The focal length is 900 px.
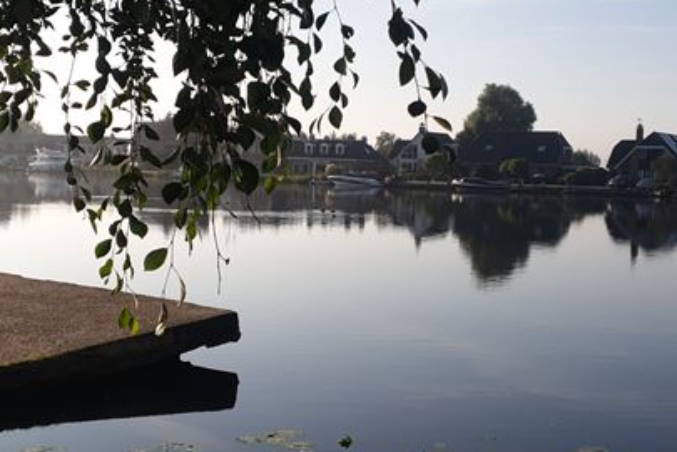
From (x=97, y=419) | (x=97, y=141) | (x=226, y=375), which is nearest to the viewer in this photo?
(x=97, y=141)

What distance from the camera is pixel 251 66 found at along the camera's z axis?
2.99 metres

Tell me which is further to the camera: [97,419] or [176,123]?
[97,419]

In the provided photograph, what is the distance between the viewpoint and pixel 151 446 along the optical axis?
955 cm

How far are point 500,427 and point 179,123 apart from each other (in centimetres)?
856

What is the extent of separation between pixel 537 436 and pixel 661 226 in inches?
1543

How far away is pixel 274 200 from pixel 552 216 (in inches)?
912

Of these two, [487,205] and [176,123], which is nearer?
[176,123]

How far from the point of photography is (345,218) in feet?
158

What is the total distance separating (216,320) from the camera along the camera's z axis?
1283 centimetres

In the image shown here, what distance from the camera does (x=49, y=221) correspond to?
134 feet

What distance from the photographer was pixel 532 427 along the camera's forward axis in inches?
419

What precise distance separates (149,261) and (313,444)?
7.47 metres

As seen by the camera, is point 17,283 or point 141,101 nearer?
point 141,101

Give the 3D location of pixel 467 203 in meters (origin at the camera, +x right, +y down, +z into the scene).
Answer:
(9.55, -1.68, 66.41)

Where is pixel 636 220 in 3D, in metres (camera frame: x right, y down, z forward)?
(17.29, -0.34, 51.66)

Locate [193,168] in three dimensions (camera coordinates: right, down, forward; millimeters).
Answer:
(-491, -195, 3070)

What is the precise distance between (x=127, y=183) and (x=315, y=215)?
46874 mm

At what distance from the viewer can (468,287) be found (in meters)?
22.8

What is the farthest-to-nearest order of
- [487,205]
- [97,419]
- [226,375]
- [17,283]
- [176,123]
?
[487,205]
[17,283]
[226,375]
[97,419]
[176,123]

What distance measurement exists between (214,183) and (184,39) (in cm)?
51

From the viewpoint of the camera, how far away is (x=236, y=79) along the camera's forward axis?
2891mm

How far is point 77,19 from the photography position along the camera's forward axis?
4143mm
